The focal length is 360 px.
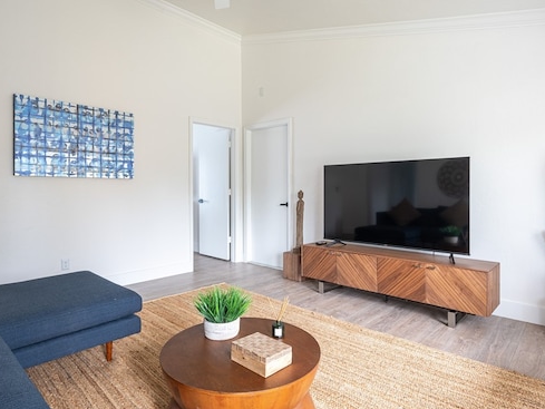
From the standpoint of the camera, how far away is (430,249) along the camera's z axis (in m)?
3.32

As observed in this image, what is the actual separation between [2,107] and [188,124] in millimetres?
2003

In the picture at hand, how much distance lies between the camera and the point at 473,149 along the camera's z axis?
11.1 feet

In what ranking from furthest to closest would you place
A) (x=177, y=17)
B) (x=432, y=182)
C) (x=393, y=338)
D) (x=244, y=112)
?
(x=244, y=112) > (x=177, y=17) > (x=432, y=182) > (x=393, y=338)

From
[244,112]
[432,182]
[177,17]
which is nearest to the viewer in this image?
[432,182]

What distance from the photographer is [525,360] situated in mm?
2450

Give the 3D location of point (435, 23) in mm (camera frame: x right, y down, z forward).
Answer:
(1624, -1805, 3531)

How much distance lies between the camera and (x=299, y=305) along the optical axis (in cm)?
349

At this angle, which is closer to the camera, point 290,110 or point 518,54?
point 518,54

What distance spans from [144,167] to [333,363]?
10.2ft

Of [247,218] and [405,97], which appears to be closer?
[405,97]

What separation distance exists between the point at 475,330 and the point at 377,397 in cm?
145

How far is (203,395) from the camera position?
4.36ft

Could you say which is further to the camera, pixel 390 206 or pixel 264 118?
pixel 264 118

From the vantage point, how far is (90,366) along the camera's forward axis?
7.44 feet

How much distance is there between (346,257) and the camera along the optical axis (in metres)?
3.69

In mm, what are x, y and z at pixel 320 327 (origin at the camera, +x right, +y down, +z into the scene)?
(389, 996, 2954)

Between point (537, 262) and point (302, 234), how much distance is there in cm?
242

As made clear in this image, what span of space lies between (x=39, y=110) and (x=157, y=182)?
1.45 metres

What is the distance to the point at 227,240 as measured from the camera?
5.54 m

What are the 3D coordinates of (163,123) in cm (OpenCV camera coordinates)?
(-136, -102, 441)

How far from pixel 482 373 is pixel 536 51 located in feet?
8.82

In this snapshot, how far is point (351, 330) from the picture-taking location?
114 inches
